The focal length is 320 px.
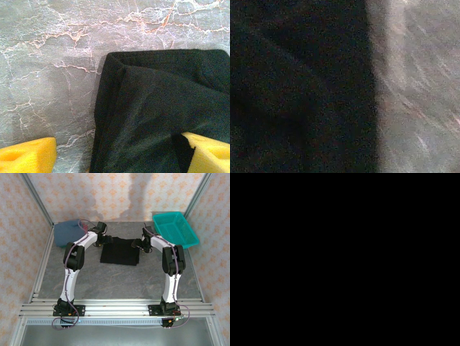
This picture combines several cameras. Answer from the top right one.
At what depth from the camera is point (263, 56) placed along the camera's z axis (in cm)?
10.5

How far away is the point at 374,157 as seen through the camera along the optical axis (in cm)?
10.8

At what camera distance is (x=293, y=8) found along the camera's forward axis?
0.104 m

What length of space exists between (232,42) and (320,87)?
35mm

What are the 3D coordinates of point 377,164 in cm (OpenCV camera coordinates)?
(1.1, 2.6, 10.9)

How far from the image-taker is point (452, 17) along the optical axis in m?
0.095

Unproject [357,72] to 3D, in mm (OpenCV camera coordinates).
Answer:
(4, -4, 104)

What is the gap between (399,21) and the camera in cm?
9.9

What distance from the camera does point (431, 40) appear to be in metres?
0.098

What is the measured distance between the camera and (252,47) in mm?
106

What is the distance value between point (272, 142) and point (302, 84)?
0.025 m

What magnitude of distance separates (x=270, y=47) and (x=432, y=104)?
0.055 meters

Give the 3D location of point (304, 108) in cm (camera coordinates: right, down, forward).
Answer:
(-1.4, 0.8, 10.6)

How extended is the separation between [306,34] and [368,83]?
2.5cm

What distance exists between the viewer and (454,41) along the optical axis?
96 millimetres

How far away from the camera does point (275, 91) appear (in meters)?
0.107

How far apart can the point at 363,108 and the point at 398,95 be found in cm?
1.2
